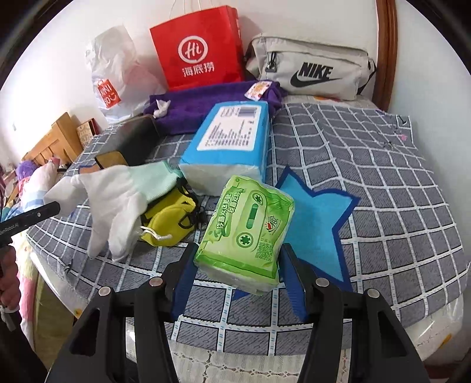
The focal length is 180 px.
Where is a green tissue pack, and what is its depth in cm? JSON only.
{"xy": [238, 252], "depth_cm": 10.5}
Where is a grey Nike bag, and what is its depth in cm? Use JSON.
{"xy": [305, 67], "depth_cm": 34.5}
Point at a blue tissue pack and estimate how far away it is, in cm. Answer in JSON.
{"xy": [229, 144], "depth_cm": 19.3}
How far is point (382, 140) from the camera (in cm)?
26.2
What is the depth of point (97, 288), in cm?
15.5
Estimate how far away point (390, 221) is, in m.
0.161
